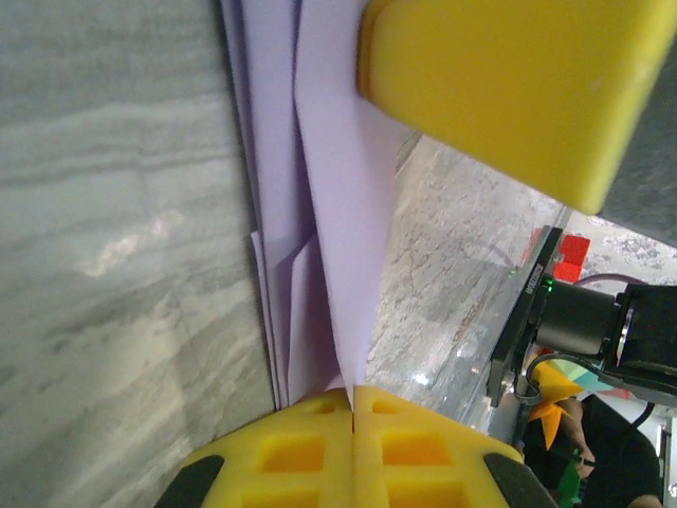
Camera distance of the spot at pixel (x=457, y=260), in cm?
16.0 cm
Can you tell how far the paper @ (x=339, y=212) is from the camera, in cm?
7.7 cm
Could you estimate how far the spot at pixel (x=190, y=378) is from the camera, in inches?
2.4 in
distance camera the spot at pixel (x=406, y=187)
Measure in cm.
10.4 cm
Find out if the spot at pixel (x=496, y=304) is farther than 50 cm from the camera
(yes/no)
no
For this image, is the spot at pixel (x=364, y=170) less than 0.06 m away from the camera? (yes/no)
no
